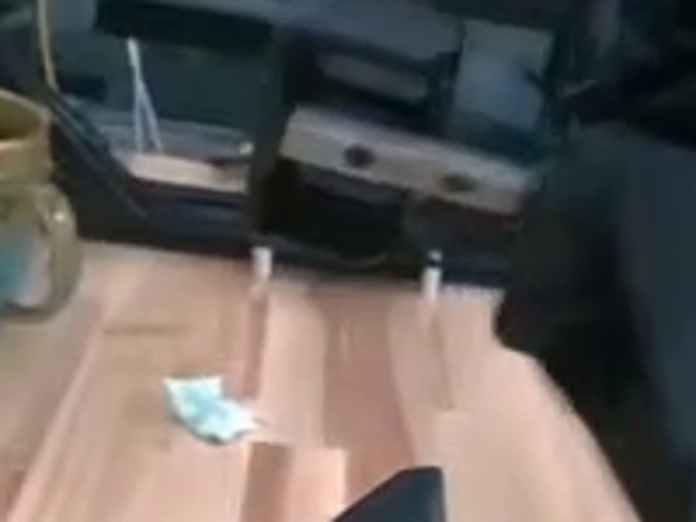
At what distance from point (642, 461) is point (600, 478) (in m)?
0.37

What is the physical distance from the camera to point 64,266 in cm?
54.2

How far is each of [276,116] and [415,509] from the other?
14.4 centimetres

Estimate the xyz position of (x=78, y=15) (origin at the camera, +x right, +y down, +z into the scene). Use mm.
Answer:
(-270, -253, 1263)

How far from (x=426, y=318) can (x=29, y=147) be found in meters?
0.25

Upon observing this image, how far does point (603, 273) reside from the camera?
19.8cm

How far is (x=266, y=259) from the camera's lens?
0.73m

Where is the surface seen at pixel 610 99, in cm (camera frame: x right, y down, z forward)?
(5.2, -3.2, 22.0)

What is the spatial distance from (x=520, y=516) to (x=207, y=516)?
13.6cm

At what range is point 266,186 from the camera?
244mm

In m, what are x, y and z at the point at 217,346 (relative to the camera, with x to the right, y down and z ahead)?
(-0.066, 0.046, 0.625)

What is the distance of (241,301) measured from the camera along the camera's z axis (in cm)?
68.1

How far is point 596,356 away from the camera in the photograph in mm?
200

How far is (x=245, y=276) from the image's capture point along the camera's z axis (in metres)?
0.72

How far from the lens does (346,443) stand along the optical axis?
0.55 metres

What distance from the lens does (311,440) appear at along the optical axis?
0.55m
